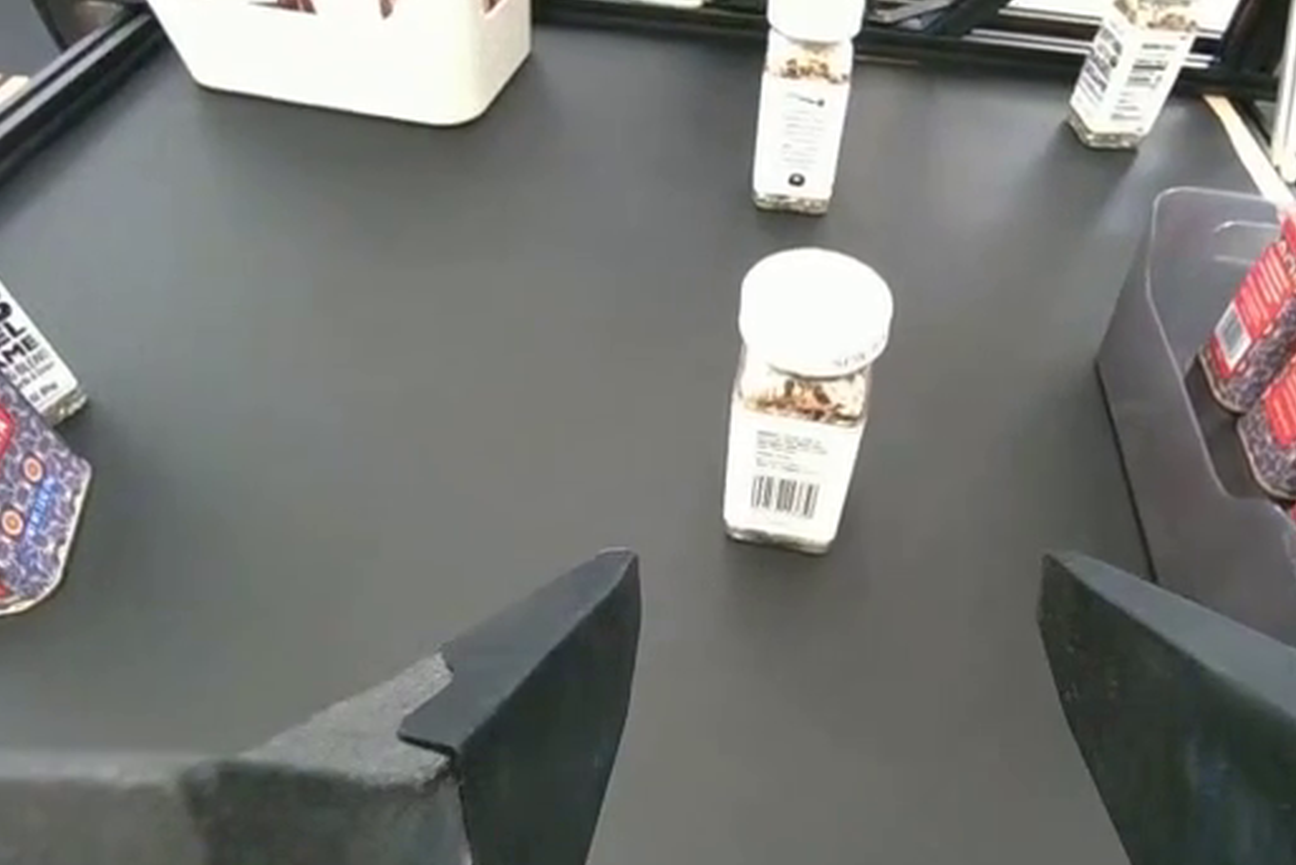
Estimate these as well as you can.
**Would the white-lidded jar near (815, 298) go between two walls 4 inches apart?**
Yes.

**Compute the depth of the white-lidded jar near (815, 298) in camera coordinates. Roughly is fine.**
24 centimeters.

